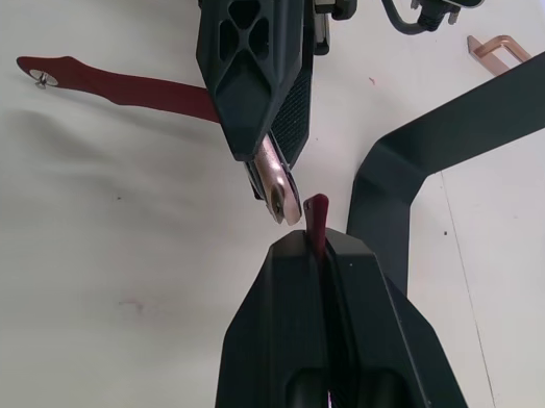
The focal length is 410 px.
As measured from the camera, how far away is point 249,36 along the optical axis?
0.309ft

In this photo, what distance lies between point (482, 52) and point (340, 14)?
0.358 m

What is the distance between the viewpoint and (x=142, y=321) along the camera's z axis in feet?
0.520

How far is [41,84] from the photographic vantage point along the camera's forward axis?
0.546 ft

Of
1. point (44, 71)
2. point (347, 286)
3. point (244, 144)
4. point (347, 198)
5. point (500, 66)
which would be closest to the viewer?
point (347, 286)

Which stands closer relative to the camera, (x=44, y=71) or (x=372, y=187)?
(x=44, y=71)

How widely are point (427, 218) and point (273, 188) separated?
0.718ft

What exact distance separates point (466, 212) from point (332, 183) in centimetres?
13.5

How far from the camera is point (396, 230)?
26.2 cm

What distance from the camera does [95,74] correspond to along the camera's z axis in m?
0.139

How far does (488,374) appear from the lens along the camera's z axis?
0.879ft

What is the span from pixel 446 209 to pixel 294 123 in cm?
21.1

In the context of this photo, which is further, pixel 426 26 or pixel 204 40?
pixel 426 26

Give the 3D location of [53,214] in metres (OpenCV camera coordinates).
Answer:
(-0.082, 0.004, 0.153)

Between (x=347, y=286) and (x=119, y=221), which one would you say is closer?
(x=347, y=286)

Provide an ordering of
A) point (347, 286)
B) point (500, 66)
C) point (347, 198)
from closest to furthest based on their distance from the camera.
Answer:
1. point (347, 286)
2. point (347, 198)
3. point (500, 66)

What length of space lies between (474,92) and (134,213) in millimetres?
182

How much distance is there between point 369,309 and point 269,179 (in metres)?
0.045

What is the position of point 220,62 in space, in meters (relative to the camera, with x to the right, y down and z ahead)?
(-0.012, -0.033, 0.095)

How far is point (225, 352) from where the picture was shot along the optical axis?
65 millimetres

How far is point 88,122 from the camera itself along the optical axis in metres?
0.172

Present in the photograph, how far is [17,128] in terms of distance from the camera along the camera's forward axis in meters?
0.156

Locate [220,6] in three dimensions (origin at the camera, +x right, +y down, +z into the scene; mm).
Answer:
(-12, -46, 96)
